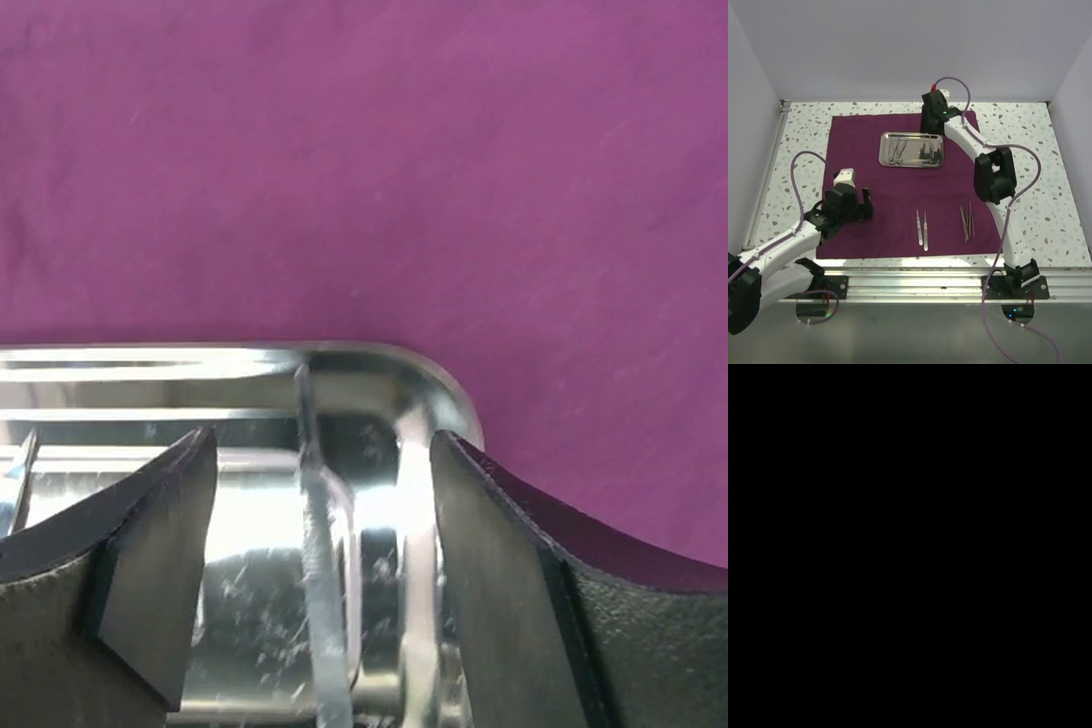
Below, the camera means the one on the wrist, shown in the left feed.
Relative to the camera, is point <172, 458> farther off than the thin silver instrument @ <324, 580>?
No.
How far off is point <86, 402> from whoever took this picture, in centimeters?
18.5 centimeters.
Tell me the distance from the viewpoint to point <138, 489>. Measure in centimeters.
9.9 centimeters.
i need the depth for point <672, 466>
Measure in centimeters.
19.1 centimeters.
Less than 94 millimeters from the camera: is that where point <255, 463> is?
No.
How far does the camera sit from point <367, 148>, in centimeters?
17.8 centimeters.
